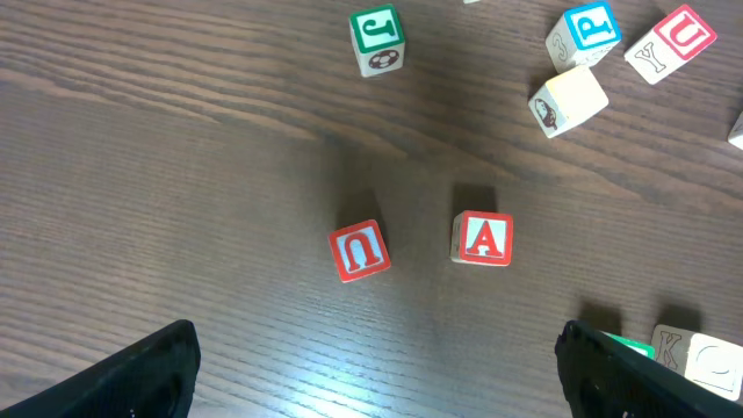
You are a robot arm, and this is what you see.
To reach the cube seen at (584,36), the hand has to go right.
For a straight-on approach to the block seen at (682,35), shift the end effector 195mm to the right and 67mm up.
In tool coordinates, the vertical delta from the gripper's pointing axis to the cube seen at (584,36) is 66mm up.
